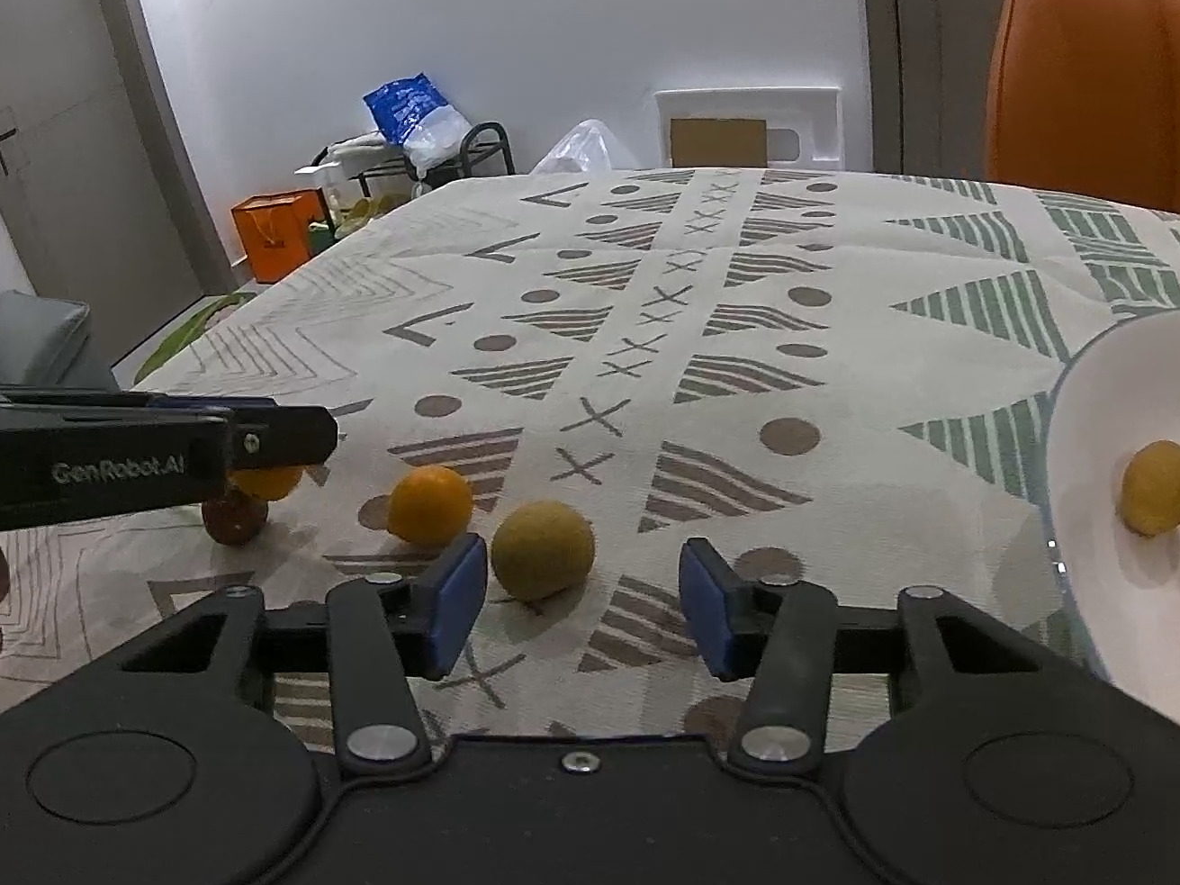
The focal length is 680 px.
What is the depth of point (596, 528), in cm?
19.3
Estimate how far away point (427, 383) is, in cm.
26.2
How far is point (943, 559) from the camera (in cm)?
15.5
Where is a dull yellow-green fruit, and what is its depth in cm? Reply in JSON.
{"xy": [544, 547], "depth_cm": 16.8}
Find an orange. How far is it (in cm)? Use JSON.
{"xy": [428, 507], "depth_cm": 19.1}
